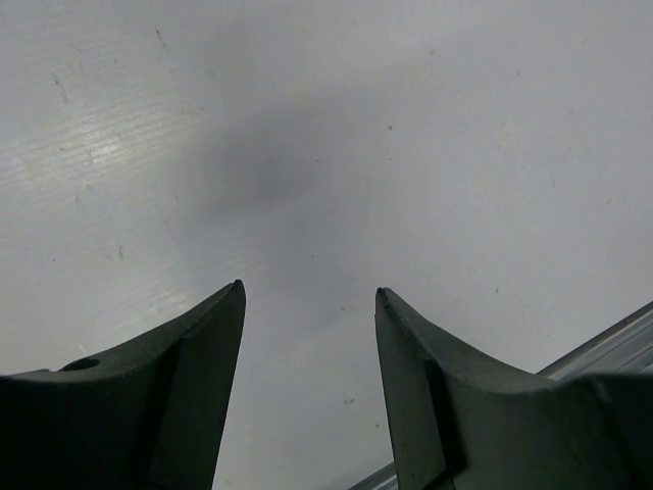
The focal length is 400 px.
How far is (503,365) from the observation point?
79 mm

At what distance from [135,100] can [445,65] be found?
220mm

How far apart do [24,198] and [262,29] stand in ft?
0.584

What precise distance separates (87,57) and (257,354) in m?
0.222

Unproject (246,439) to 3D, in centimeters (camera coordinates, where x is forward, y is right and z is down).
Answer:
(31.3, -6.2, 15.1)

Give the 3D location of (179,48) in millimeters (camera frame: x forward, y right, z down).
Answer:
(242, -89, -122)

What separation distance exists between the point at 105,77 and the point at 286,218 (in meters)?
0.140

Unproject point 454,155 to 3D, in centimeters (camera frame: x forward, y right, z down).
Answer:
(31.8, 10.4, -7.3)

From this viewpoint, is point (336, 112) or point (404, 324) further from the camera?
point (336, 112)

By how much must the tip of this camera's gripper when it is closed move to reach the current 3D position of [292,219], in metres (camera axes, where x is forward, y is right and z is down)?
(0.138, -0.018, -0.038)

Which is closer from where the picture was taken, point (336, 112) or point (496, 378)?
point (496, 378)

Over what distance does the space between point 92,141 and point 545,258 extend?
1.243 feet

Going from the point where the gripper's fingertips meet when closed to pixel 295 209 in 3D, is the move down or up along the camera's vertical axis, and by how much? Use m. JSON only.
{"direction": "up", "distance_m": 0.045}

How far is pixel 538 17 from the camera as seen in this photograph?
0.316 meters

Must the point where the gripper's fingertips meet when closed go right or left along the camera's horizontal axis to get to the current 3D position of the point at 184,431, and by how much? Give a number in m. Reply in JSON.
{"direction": "left", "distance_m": 0.026}

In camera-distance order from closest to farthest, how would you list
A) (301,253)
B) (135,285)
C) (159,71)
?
(159,71) < (135,285) < (301,253)

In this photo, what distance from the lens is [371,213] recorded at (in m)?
0.306

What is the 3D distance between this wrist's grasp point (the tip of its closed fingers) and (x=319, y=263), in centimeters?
15.2

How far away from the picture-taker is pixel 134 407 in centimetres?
6.6

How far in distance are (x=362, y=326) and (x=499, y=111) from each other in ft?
0.679

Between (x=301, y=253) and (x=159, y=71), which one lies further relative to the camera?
(x=301, y=253)

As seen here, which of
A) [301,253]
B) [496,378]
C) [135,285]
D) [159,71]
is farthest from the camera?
[301,253]

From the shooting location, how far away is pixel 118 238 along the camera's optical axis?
0.254 metres

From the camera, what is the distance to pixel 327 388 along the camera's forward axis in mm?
326

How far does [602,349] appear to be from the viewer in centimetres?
42.2

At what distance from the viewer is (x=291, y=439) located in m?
0.326

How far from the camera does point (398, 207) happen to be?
1.024 feet
